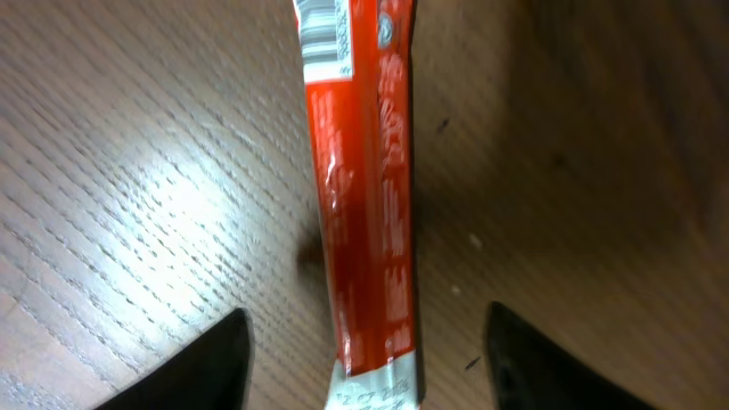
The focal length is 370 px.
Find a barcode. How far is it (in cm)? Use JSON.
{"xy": [325, 30], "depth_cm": 8.4}
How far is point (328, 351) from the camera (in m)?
0.127
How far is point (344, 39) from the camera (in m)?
0.085
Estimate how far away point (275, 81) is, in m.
0.106
